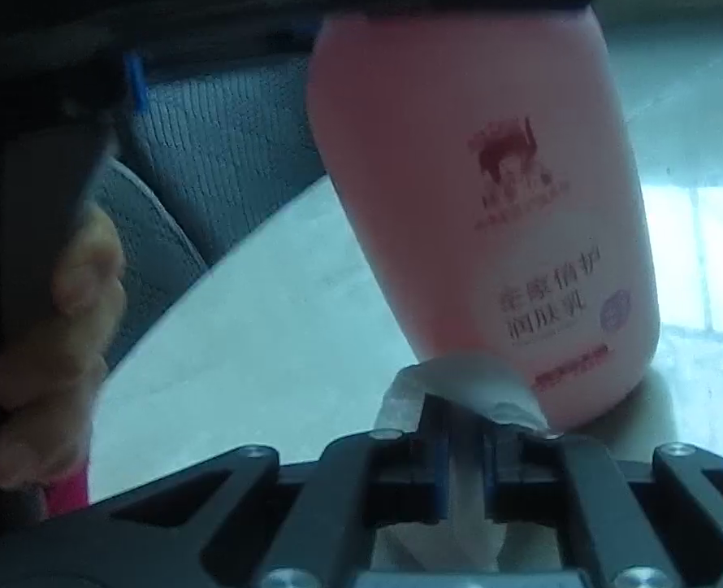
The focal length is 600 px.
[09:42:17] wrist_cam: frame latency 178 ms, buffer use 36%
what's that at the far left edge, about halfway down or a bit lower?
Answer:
a person's hand
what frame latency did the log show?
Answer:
178 ms
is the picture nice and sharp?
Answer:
no, it's a bit blurry
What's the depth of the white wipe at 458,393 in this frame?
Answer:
Around 126 mm
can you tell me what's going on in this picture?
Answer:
a gripper is holding a crumpled white tissue or wipe next to a pink lotion bottle with chinese writing on a pale, shiny table, with a hand at the left edge and grey quilted seating behind.
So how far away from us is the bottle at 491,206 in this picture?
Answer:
Around 157 mm
